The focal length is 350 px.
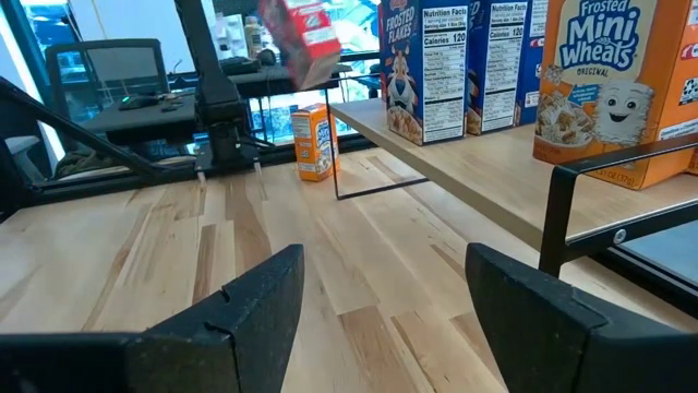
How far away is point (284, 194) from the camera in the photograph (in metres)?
0.593

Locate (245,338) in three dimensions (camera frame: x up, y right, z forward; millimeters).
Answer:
(-26, -20, 65)

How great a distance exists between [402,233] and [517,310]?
1.242 ft

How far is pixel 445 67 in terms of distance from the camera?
0.268 m

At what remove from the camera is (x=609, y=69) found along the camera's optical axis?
0.185 metres

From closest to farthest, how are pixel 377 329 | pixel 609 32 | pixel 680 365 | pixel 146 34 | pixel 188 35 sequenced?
pixel 680 365 → pixel 609 32 → pixel 377 329 → pixel 188 35 → pixel 146 34

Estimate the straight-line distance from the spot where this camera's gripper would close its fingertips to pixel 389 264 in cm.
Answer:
29.2

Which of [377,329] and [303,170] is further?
[303,170]

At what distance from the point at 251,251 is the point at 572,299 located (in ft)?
1.350

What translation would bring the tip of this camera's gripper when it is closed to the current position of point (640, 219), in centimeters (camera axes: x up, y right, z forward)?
(0.8, 12.3, 5.4)

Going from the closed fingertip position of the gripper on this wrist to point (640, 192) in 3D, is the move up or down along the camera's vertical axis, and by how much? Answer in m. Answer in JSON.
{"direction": "up", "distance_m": 0.021}

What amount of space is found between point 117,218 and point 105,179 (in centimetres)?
18.1

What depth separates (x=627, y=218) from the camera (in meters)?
0.163

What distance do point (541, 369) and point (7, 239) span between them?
713 mm

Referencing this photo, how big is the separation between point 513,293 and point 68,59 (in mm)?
2056

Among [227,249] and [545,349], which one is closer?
[545,349]

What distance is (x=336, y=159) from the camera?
0.663 m

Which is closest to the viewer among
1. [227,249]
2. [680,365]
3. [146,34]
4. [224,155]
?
[680,365]

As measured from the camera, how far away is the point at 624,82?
18.0 centimetres

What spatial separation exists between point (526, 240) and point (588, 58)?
4.37 inches

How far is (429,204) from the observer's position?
524 millimetres

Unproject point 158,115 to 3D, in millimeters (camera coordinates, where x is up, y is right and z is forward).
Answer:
(241, -577, 1032)

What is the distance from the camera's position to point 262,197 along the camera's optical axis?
0.595 meters

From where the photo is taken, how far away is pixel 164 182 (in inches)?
27.14

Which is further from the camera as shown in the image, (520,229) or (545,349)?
(520,229)

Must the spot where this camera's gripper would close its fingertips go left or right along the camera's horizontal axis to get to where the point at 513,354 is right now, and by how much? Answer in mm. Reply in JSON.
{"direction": "right", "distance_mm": 25}

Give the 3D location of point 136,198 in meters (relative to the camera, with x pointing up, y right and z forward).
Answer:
(-0.001, -0.392, 0.631)
